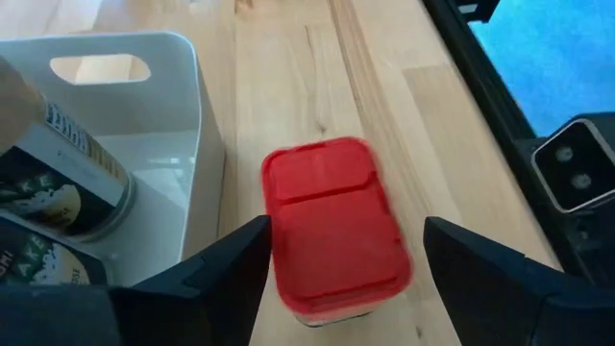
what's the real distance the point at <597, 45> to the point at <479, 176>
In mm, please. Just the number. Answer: 186
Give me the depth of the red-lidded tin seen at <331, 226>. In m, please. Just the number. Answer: 0.111
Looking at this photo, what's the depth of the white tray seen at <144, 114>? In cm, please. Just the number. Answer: 21.7
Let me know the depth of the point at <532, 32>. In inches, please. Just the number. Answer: 11.1
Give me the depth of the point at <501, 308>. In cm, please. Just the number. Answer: 6.7
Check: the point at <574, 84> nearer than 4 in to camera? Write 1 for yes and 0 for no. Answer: 0
